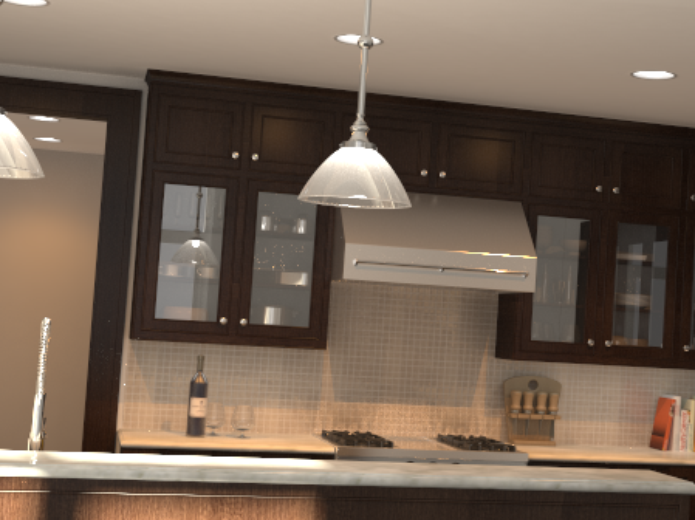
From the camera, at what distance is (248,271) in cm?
651

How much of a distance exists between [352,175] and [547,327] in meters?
3.28

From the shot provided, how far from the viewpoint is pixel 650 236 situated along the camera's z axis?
22.7 ft

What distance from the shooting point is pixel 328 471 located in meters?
3.52

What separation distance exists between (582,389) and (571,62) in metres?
2.20

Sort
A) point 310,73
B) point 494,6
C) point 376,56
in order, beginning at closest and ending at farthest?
1. point 494,6
2. point 376,56
3. point 310,73

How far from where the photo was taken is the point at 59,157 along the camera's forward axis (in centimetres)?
1013

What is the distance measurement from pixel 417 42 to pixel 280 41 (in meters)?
0.57

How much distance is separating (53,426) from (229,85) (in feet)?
14.3

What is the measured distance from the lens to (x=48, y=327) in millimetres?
3860

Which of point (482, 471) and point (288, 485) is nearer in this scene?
point (288, 485)

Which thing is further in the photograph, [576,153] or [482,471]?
[576,153]

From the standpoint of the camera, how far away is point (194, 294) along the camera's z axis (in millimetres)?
6464

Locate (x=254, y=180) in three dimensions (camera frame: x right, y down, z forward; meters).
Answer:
(-0.43, -0.38, 6.53)

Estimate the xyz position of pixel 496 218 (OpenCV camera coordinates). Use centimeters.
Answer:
(73, -20, 663)

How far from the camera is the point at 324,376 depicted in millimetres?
6862

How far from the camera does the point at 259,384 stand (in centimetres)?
680

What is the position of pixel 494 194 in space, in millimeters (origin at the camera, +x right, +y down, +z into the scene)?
(730, -327, 6746)

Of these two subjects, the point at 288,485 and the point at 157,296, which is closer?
the point at 288,485

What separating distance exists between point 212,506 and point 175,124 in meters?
3.30

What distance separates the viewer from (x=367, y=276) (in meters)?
6.31

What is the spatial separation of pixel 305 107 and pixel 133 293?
119 cm

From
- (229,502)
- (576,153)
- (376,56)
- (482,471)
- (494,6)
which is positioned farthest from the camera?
(576,153)
